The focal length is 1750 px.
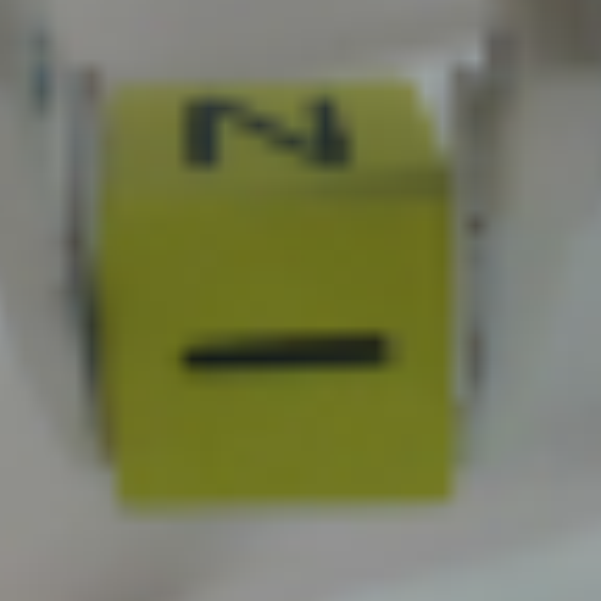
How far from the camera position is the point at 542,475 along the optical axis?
1.147 ft

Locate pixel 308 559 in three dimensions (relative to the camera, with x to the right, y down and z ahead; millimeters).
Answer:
(2, 50, 339)

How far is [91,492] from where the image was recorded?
0.312 m

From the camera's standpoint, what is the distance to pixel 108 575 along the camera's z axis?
324 mm

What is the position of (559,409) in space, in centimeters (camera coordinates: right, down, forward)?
(5.2, 2.2, 34.8)

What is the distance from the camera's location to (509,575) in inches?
13.22

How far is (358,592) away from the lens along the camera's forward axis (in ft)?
1.095

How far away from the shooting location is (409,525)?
34.4cm

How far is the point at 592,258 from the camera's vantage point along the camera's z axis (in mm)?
321

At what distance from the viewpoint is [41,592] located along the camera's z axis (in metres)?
0.314

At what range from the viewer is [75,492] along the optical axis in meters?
0.309
